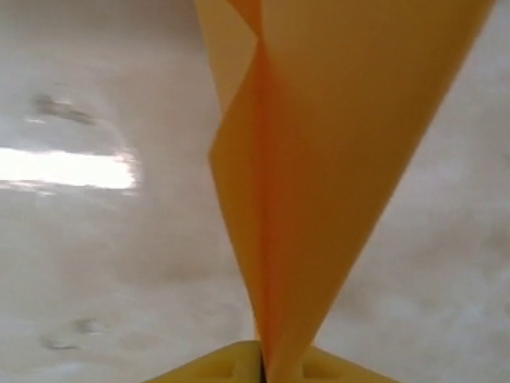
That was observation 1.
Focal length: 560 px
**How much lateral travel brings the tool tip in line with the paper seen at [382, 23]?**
right by 1.1cm

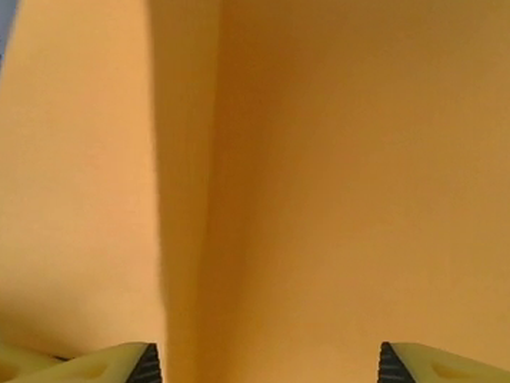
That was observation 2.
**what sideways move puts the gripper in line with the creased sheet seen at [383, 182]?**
right by 3.3cm

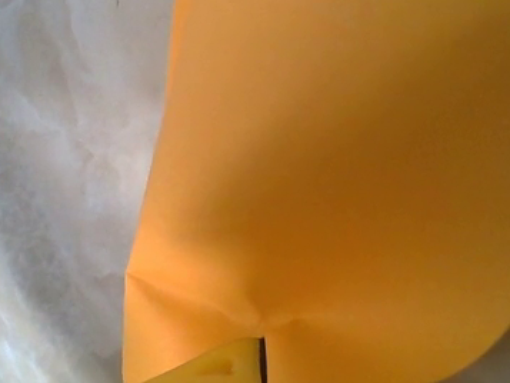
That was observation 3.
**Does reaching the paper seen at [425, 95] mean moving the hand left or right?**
right

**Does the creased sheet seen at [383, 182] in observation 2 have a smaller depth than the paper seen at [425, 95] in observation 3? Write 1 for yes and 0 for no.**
0

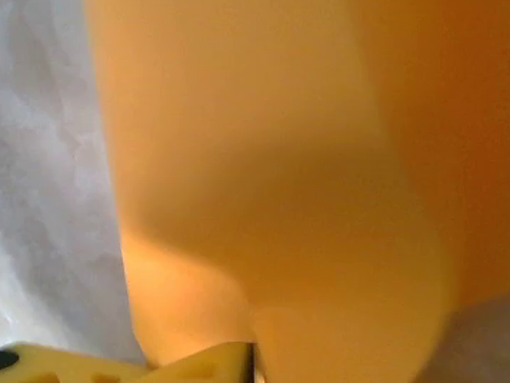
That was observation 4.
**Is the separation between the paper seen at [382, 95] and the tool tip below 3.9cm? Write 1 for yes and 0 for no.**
0

